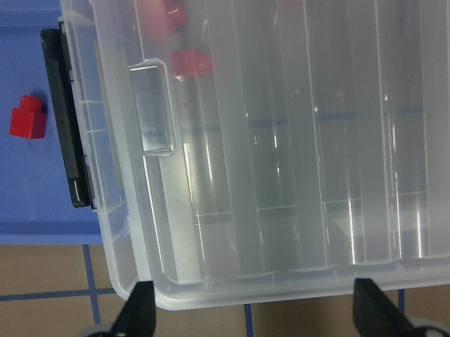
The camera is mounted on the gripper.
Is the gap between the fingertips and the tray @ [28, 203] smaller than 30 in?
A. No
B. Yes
B
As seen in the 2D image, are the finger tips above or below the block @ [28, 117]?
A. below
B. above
A
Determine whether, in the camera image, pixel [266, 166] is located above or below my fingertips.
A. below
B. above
B
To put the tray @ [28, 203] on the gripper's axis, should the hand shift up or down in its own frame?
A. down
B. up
A
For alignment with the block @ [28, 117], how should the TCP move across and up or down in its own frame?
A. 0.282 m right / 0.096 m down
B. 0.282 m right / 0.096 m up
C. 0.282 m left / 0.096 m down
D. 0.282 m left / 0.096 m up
D
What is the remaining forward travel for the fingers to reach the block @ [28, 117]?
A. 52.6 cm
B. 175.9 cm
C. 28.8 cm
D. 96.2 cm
C
